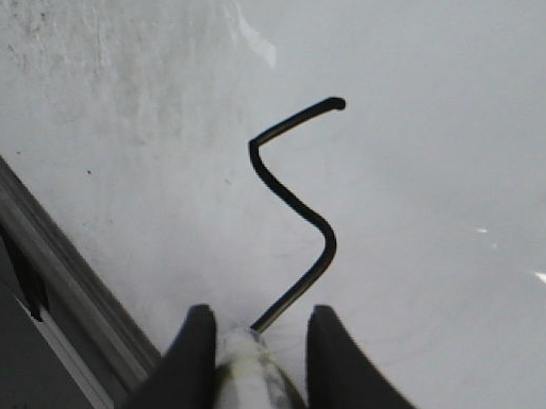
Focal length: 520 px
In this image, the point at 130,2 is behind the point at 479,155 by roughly 5.4 centimetres.
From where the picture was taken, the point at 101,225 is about 21.3 centimetres away.
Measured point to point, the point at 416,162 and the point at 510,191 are 2.7 centimetres apart.
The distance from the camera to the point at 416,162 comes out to 16.0 centimetres.
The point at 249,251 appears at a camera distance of 18.4 centimetres.
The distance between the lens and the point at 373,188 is 16.5 centimetres.
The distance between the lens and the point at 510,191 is 14.9 centimetres.
